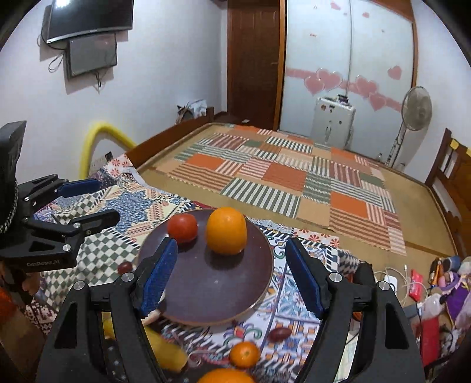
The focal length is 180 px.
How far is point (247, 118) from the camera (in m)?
2.657
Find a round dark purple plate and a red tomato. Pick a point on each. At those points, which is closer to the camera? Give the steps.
Round dark purple plate: pixel (210, 287), depth ≈ 22.0 cm
Red tomato: pixel (182, 226), depth ≈ 25.4 cm
Comparison: 22.0 < 25.4
Closer to the camera: round dark purple plate
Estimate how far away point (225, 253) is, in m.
0.239
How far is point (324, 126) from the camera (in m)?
1.405
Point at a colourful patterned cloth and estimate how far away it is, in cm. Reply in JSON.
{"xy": [300, 178], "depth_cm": 77.1}
